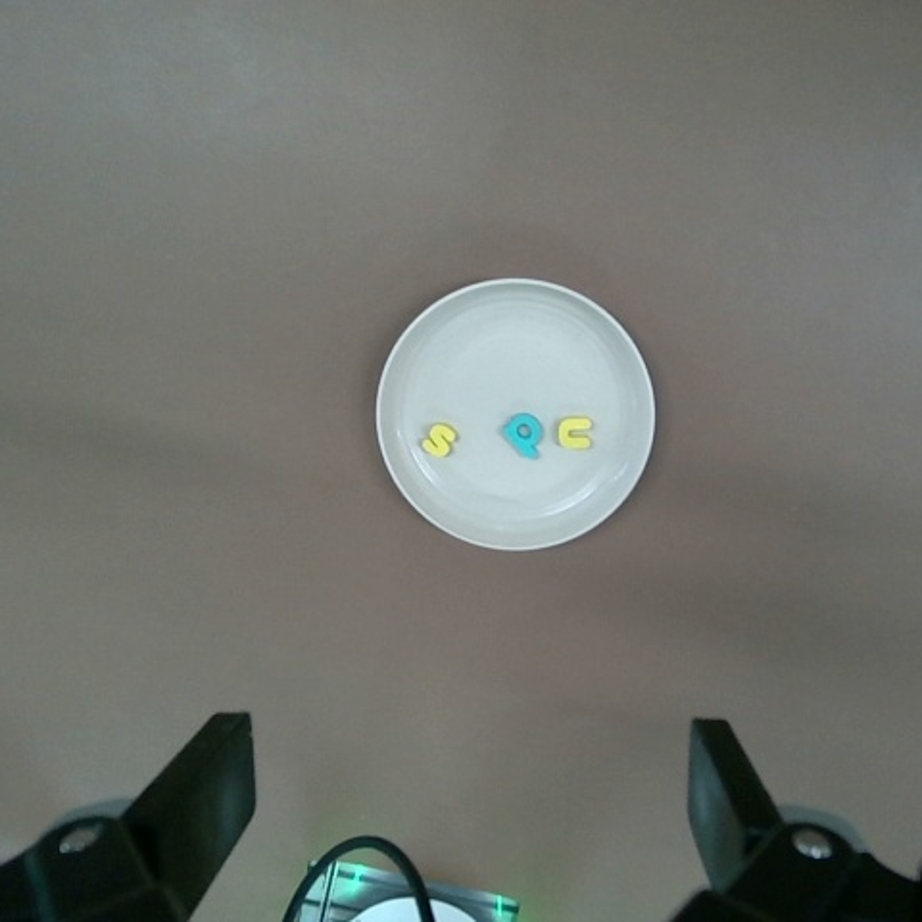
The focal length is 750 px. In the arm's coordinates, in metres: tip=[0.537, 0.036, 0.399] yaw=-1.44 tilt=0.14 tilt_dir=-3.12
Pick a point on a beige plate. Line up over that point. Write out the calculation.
Beige plate: pixel (517, 412)
Spot straight below the gripper: (514, 408)
Gap right in the image ≈ 0.003 m
Gap up in the image ≈ -0.002 m
Image right, in the arm's axes = (cos(yaw), sin(yaw)) = (cos(-1.44), sin(-1.44)) = (0.130, -0.991)
Image up, in the arm's axes = (-sin(yaw), cos(yaw)) = (0.991, 0.130)
Move = gap right × image right + gap up × image up = 0.003 × (0.130, -0.991) + (-0.002) × (0.991, 0.130) = (-0.002, -0.003) m
Target = tip + move = (0.537, 0.036) + (-0.002, -0.003) = (0.535, 0.033) m
Distance to move = √((-0.002)² + (-0.003)²) = 0.004 m
Already lined up (within 0.02 m)? 0.004 < 0.02, so yes
